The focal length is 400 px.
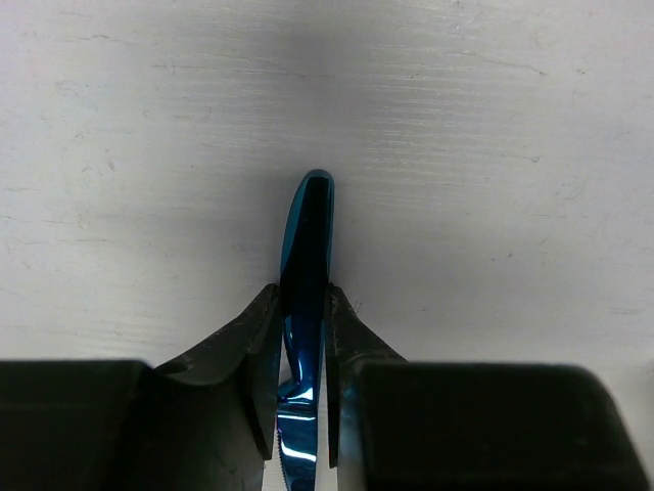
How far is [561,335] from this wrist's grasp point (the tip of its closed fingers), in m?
0.105

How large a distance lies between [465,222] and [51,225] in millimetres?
140

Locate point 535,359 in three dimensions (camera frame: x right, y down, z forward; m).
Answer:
(0.091, 0.046, 0.167)

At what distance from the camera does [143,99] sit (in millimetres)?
113

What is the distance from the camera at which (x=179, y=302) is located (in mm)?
153

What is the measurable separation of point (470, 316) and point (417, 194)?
5.8 centimetres

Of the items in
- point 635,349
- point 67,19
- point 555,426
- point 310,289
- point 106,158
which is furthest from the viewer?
point 635,349

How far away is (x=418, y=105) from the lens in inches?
4.43

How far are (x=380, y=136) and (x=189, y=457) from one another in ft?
0.315

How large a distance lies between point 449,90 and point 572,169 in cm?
4.8

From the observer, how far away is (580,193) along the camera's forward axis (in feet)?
0.414

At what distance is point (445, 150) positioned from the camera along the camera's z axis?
120 mm

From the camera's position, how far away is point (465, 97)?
111 mm

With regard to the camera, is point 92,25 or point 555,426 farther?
point 92,25

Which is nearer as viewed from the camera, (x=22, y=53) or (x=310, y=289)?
(x=22, y=53)

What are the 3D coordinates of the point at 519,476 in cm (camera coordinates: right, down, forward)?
(1.5, 1.7, 2.9)

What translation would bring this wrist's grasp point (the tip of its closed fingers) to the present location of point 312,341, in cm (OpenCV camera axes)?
(0.3, 1.8, 0.5)

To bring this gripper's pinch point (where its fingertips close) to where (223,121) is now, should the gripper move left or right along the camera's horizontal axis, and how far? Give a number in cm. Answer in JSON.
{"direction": "left", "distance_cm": 2.2}

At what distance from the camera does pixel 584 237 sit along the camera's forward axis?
135 mm

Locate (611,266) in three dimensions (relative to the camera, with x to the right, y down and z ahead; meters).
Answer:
(0.104, 0.006, 0.141)

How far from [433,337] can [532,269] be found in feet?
0.148

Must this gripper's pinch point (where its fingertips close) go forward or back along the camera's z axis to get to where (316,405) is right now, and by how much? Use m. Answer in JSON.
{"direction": "forward", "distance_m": 0.023}

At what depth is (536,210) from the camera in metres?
0.130

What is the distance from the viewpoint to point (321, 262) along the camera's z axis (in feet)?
0.451

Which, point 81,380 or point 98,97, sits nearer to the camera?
point 81,380

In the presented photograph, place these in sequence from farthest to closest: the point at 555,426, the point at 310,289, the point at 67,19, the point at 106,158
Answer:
the point at 310,289, the point at 106,158, the point at 67,19, the point at 555,426

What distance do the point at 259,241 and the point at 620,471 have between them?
11.8cm
